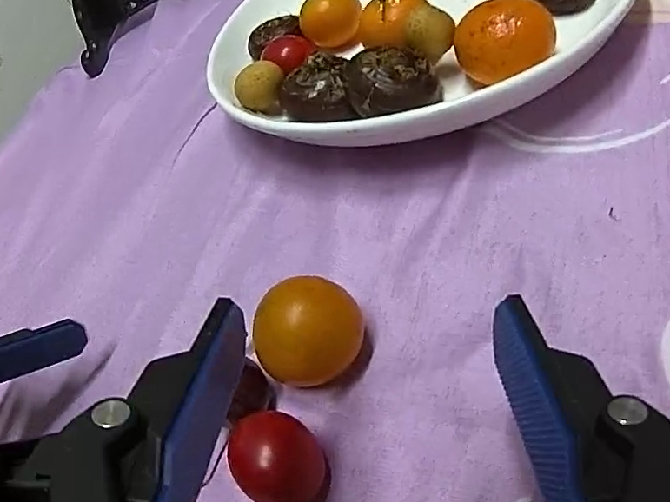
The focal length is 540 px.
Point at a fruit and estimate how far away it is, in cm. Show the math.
Pixel: (309, 325)
Edge pixels: (308, 276), (308, 386)
Apparent span = 386 − 276 = 110 px
Physical span ≈ 3.6 cm
Depth = focal length × physical span / apparent span = 540 × 3.6 / 110 = 17.7 cm
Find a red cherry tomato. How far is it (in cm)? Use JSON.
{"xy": [275, 458], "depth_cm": 13.5}
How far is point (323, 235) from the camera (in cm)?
22.2
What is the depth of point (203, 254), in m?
0.240
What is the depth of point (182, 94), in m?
0.369
